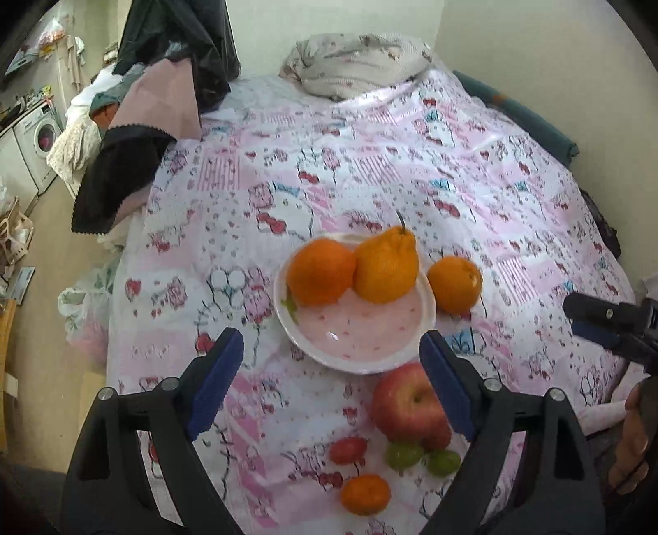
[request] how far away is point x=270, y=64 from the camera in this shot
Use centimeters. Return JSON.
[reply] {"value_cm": 112.6}
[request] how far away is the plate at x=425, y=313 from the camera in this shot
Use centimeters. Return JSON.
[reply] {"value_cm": 29.3}
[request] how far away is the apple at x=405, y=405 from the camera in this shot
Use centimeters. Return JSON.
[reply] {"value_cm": 18.5}
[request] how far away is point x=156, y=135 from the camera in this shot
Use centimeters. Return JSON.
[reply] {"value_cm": 33.4}
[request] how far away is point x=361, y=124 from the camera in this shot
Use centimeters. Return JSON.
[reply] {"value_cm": 65.5}
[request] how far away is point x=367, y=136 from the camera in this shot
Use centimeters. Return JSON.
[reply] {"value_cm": 59.3}
